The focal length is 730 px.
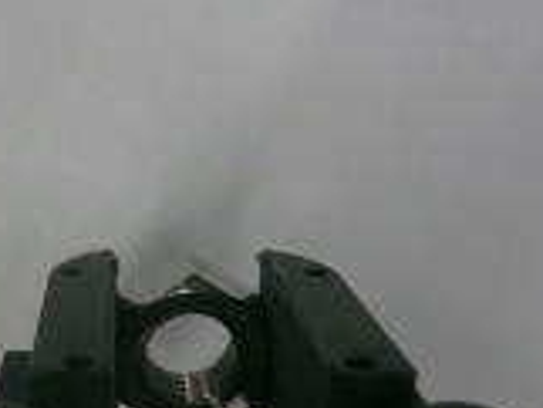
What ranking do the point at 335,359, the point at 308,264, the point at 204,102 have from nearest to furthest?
the point at 335,359, the point at 308,264, the point at 204,102

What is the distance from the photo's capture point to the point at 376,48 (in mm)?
127

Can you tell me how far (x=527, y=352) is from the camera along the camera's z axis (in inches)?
5.56

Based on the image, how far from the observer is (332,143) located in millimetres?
128

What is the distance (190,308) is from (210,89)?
0.144 ft

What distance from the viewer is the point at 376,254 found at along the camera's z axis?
0.133 meters

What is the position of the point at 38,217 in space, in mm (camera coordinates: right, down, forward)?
(-40, 2, 121)

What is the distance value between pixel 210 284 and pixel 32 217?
0.043 meters

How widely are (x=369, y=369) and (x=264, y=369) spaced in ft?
0.070

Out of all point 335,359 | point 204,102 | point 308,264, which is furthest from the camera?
point 204,102

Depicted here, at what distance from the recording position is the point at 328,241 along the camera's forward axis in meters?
0.131

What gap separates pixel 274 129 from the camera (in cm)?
12.6

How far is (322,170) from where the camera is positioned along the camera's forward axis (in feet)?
0.422

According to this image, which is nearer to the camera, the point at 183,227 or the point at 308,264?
the point at 308,264

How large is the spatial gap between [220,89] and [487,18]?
0.145 ft

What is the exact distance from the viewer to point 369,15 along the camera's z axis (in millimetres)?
126

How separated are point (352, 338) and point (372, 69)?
2.37 inches

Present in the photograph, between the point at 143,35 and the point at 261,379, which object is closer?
the point at 261,379

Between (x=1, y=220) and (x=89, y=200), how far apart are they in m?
0.016

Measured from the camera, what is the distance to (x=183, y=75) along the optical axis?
0.399 ft

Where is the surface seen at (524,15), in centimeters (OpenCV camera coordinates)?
(4.0, -3.0, 13.1)

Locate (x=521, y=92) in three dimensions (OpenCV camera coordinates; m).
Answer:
(0.040, -0.018, 0.133)

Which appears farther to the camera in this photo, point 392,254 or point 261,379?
point 392,254
